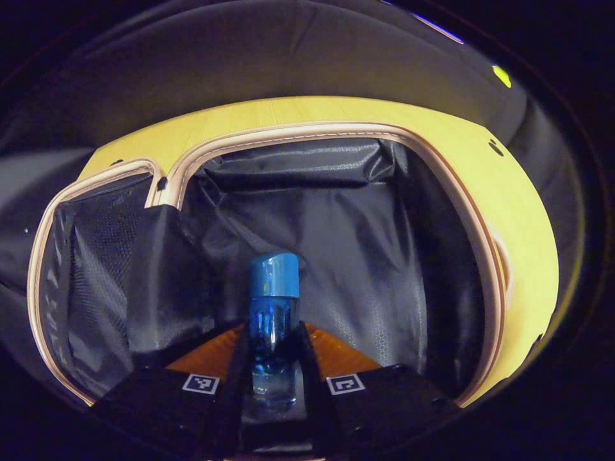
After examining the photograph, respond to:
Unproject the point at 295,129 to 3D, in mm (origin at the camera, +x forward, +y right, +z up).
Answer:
(155, -8, 96)

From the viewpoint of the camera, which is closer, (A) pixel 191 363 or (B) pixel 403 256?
(A) pixel 191 363

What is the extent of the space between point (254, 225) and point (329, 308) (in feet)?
0.336

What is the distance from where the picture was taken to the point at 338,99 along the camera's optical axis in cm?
32.3

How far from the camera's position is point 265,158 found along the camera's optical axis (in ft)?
0.548

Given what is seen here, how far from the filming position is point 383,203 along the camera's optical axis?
0.657 ft

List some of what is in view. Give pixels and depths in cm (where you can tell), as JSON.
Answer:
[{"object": "yellow table", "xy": [512, 211]}, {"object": "mesh pocket", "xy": [90, 269]}, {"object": "blue bottle", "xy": [273, 320], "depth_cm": 11.5}]

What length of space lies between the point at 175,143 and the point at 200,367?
339 millimetres

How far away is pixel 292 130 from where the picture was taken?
0.510 ft

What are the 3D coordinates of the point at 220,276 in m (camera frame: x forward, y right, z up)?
(0.153, -0.070, -0.042)

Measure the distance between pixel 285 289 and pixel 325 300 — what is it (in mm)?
47

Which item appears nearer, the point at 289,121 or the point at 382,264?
the point at 382,264

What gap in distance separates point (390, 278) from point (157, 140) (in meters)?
0.409

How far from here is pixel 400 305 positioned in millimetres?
161

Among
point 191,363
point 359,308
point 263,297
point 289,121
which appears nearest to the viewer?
point 191,363

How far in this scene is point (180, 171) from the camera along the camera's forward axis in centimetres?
14.5

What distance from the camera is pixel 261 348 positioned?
105mm

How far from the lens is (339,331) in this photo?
0.145 m
